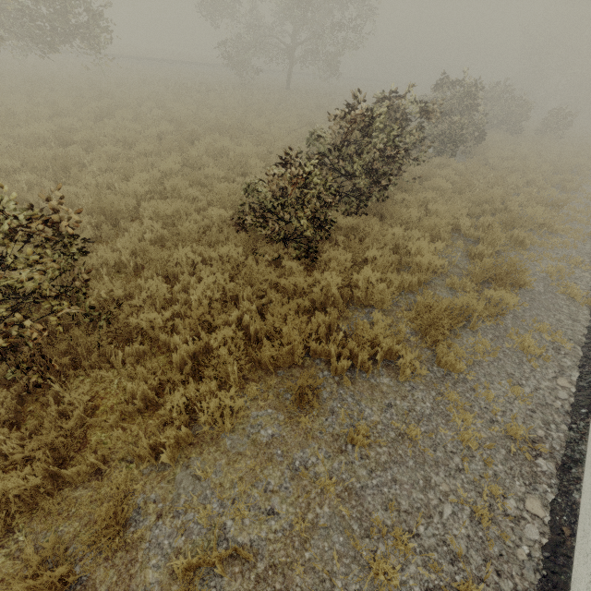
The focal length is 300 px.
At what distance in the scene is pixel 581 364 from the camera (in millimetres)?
5023

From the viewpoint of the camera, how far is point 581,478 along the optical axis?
345 cm

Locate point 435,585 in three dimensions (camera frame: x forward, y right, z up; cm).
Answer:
(269, 127, -264)

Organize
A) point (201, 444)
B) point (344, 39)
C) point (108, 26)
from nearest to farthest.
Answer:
point (201, 444) < point (108, 26) < point (344, 39)

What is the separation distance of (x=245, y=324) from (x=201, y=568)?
9.72 ft

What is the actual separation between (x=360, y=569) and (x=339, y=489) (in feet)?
2.11

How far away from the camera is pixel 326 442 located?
11.7 feet

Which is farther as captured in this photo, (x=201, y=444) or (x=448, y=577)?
(x=201, y=444)

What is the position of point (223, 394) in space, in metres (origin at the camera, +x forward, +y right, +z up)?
(3.39, -0.82, -1.14)

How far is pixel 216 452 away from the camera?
3.34 meters

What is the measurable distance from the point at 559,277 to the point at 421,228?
344 centimetres

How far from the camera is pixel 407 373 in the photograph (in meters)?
3.97

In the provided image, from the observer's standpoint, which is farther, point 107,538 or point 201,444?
point 201,444

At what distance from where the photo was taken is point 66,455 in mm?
3238

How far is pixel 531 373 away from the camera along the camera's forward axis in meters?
4.79

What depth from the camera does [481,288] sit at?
21.4ft

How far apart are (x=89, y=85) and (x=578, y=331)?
2704 cm

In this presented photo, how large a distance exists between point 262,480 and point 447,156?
649 inches

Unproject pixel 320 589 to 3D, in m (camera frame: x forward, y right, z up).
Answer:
(2.58, 0.22, -2.57)

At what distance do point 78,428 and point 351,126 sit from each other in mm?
7245

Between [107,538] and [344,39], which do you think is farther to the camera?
[344,39]

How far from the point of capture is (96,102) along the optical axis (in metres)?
14.0

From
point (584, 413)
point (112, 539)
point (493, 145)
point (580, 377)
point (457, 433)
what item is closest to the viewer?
point (112, 539)
